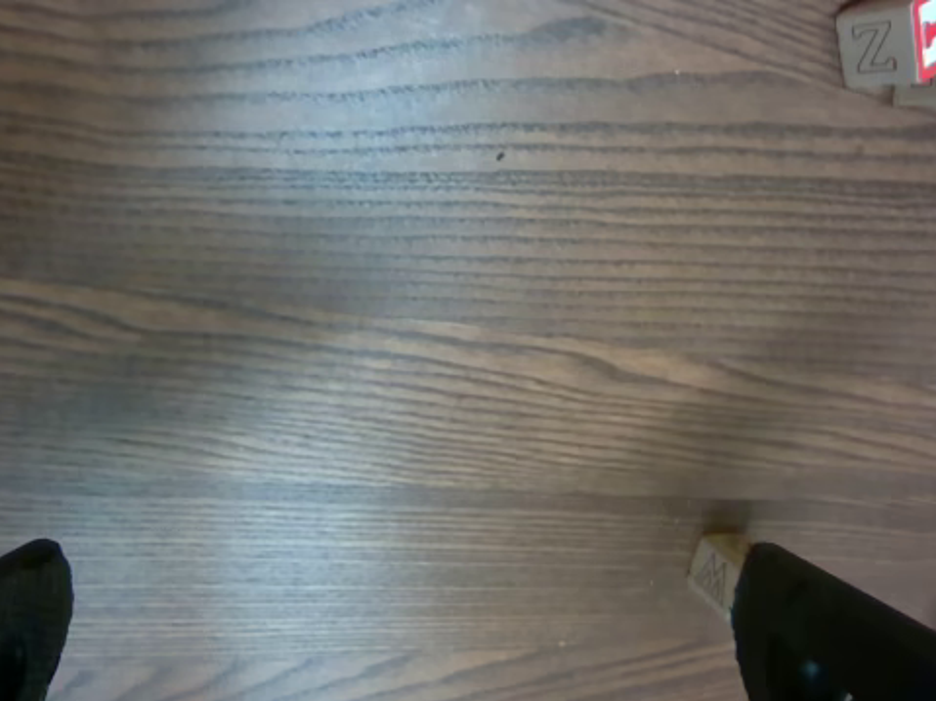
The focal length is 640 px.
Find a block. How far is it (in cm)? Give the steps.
Position in the image: (723, 547)
Endpoints: (707, 599), (726, 534)
Apparent span = √((726 - 707)² + (599 - 534)²) = 68 px
Actual span ≈ 3.5 cm
Depth = focal length · actual span / apparent span = 640 · 3.5 / 68 = 32.9 cm
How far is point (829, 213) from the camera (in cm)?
28.0
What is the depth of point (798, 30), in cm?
24.6
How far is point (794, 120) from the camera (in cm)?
25.9
